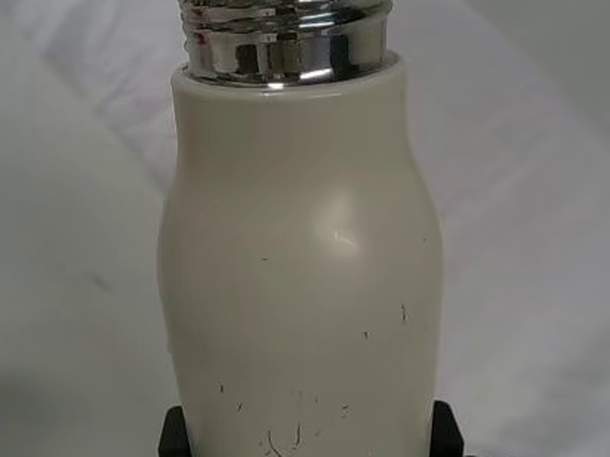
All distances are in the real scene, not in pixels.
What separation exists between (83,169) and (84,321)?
179 mm

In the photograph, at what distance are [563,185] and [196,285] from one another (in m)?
0.451

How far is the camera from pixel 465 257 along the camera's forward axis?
20.96 inches

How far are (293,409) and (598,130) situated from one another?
45.9 centimetres

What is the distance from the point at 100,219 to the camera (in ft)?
1.480

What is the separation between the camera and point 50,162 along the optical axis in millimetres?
461

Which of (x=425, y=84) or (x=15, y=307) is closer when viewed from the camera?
(x=15, y=307)

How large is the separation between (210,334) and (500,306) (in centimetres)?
45.2

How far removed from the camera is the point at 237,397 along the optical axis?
131 mm

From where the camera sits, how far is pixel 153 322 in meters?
0.403

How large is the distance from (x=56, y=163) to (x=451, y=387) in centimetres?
40.9

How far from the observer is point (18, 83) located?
0.519 metres

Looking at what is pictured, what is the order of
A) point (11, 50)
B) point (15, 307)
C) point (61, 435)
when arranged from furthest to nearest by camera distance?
point (11, 50) → point (15, 307) → point (61, 435)

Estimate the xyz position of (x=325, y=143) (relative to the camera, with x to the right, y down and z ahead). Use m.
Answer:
(0.004, -0.016, 0.110)

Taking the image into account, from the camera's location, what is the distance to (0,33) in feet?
1.866

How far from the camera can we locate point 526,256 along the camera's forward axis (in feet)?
1.695

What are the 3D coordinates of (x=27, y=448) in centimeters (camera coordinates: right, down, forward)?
(-13.1, 10.4, 26.6)

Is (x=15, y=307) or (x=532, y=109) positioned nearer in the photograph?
(x=15, y=307)

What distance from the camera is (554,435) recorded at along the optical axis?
1.749 ft

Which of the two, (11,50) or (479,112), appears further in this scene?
(11,50)

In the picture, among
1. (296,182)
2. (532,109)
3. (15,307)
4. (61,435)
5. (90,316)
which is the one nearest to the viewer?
(296,182)

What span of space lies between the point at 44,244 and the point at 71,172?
0.351 feet

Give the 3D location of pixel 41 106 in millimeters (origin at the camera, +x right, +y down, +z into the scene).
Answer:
(-239, -111, 517)
